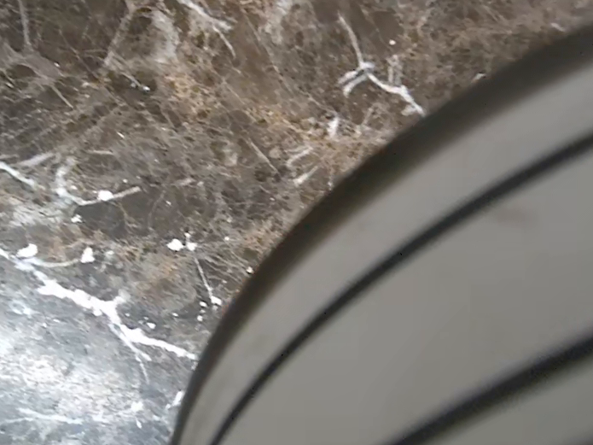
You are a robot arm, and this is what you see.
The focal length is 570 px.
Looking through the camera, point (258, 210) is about 43 centimeters away.
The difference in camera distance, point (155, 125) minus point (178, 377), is -7 centimeters.
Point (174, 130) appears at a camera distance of 37 centimeters.
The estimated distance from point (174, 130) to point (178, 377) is 18 centimeters.
